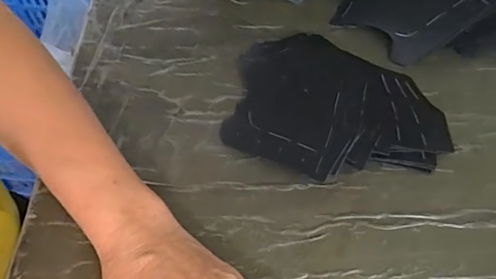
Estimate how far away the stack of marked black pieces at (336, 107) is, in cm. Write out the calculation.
Edge pixels: (239, 70), (453, 152)
Actual size ≈ 19.4 cm
Size in the image = √((453 − 239)² + (152 − 70)²) = 229 px
Focal length ≈ 450 px
Distance = focal length × actual size ÷ size in the image = 450 × 19.4 ÷ 229 = 38.1 cm
